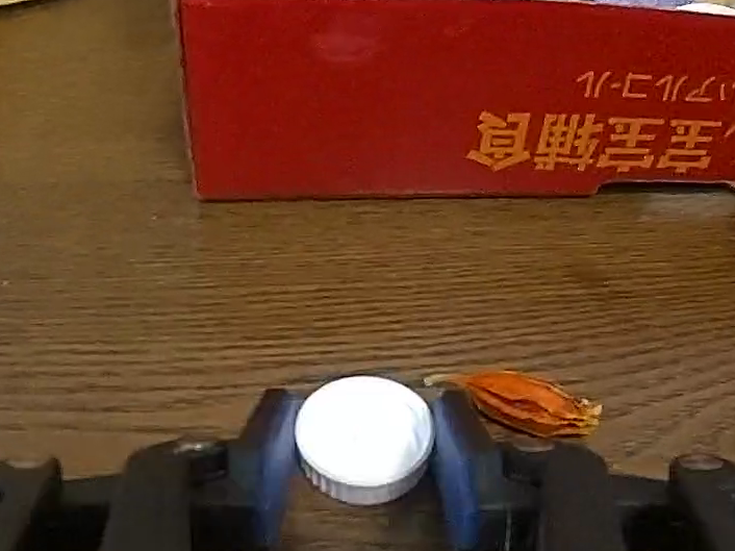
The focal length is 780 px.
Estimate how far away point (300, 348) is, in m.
0.194
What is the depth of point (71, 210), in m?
0.239
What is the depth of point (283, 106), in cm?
22.2
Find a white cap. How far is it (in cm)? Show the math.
Location: (364, 453)
Edge pixels: (295, 441), (434, 441)
Apparent span = 434 - 295 = 139 px
Real span ≈ 2.4 cm
Depth = focal length × real span / apparent span = 780 × 2.4 / 139 = 13.5 cm
